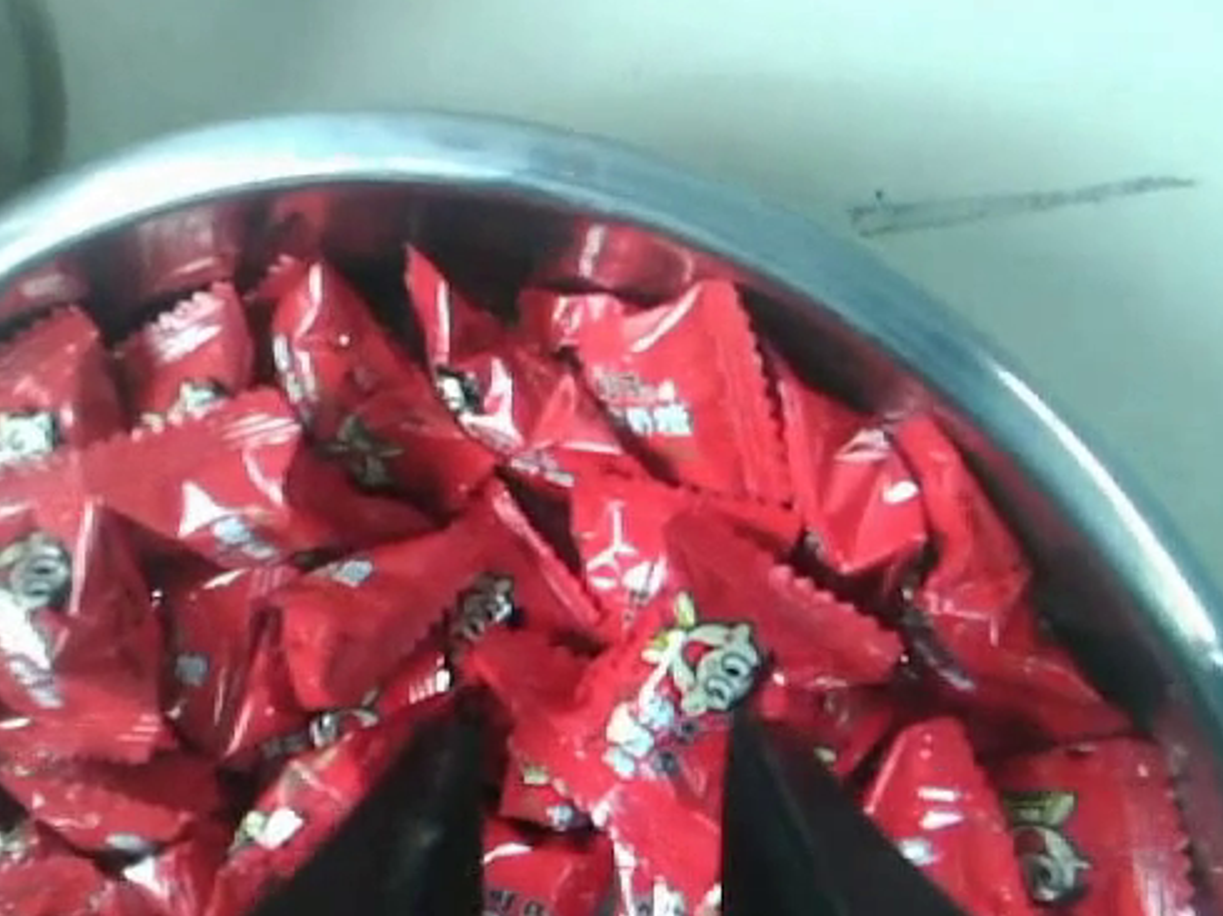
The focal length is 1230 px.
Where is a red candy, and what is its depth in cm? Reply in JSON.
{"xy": [1094, 817], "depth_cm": 15.0}
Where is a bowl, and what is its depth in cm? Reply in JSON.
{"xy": [517, 200], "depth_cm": 14.2}
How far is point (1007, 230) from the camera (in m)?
0.16
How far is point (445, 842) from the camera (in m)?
0.09
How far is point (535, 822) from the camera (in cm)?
17.3
